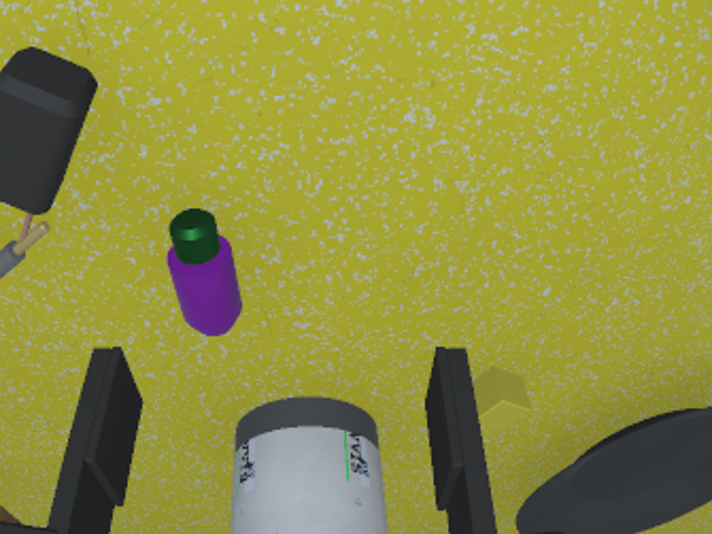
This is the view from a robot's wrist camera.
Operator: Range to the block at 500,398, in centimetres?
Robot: 24.6
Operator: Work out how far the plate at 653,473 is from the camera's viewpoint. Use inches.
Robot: 13.9
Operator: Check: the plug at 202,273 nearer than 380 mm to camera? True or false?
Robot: true
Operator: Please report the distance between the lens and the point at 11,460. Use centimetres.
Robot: 29.8
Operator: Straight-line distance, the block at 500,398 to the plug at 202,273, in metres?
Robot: 0.132
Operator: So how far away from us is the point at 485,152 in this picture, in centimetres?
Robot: 18.3
